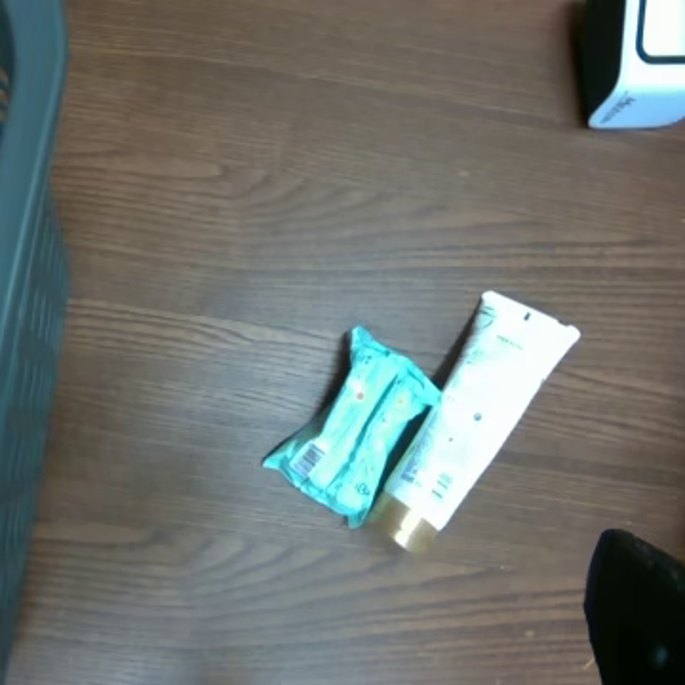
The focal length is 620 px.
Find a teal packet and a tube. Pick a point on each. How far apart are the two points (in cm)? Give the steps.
Teal packet: pixel (330, 459), depth ≈ 44.3 cm
Tube: pixel (520, 341), depth ≈ 46.2 cm
Gap in the image plane ≈ 16.8 cm
Depth gap = 46.2 − 44.3 = 1.9 cm
Straight-line distance = √(gap in the image plane² + depth gap²) = √(16.8² + 1.9²) = 16.9 cm
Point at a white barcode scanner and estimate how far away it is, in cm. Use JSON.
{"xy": [655, 40], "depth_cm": 46.9}
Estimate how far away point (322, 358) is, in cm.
48.0
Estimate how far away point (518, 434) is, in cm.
48.7
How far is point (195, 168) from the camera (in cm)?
49.0
